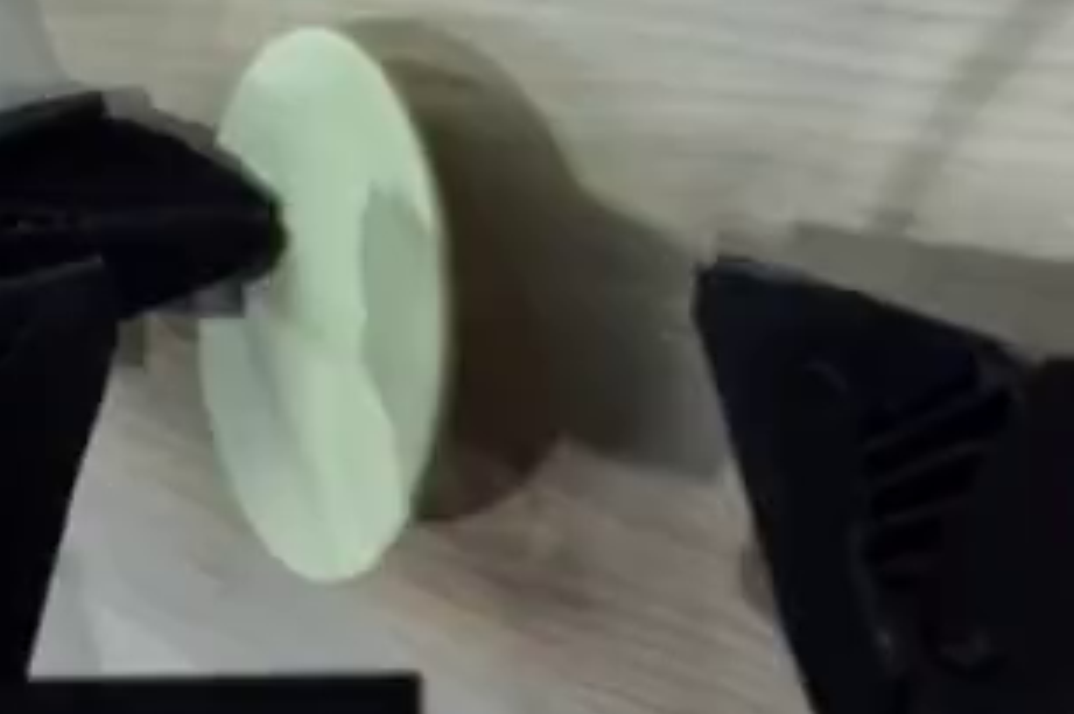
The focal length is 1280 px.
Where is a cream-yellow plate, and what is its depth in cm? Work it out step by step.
Position in the image: (330, 362)
Edge pixels: (325, 33), (325, 579)
Size in the image = 579 - 33 = 546 px
Real size ~ 11.2 cm
Distance from the camera = focal length * real size / size in the image = 1280 * 11.2 / 546 = 26.3 cm
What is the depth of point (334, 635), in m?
0.311
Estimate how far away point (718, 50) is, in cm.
23.0
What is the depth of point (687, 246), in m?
0.238
